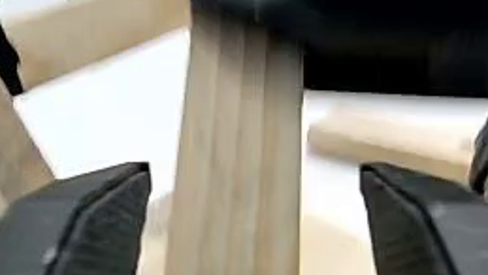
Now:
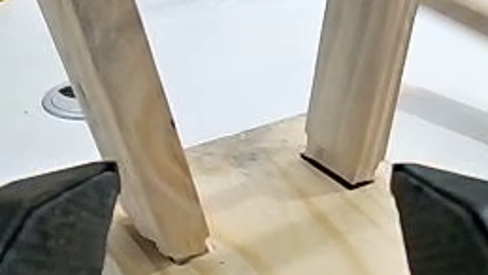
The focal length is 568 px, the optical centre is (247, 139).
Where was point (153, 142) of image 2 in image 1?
hidden
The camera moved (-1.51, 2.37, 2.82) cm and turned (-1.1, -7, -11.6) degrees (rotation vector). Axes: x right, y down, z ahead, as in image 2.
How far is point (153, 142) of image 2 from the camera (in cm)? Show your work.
Same point in image 1: hidden, so can't triangulate
Depth by eye ~ 18.0 cm
